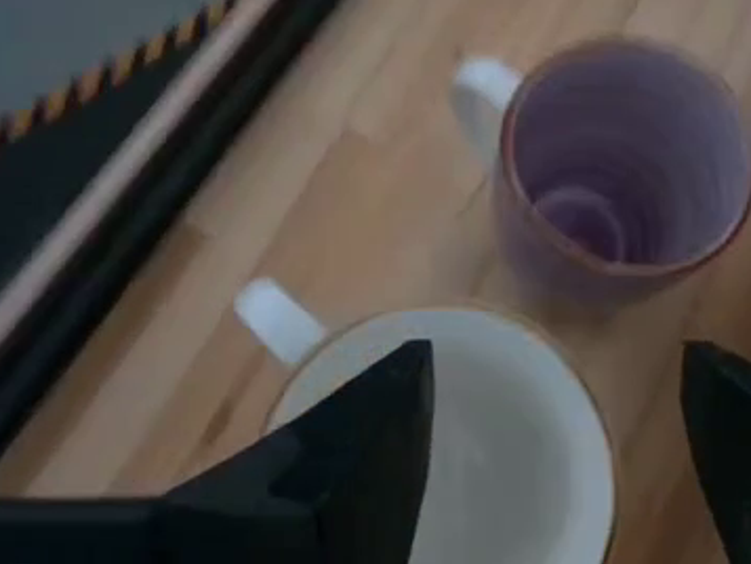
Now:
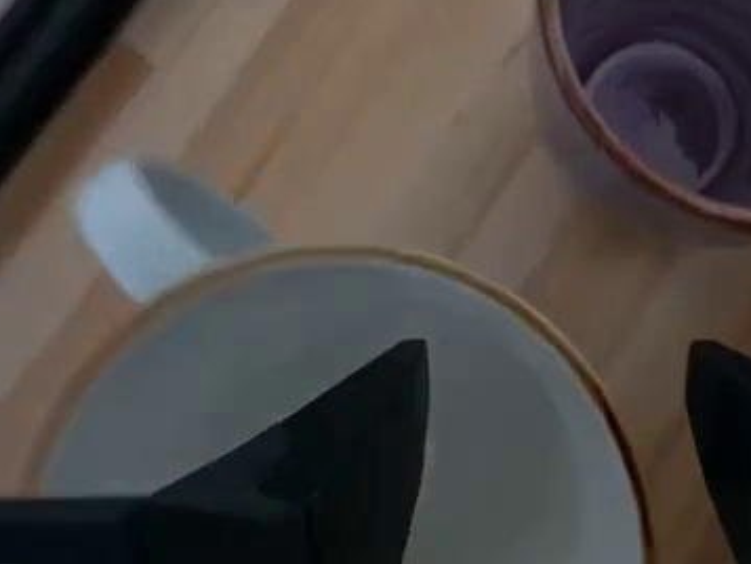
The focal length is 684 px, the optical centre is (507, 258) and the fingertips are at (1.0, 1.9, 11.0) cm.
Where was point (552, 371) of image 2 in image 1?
[547, 374]
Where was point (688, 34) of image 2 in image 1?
[587, 181]
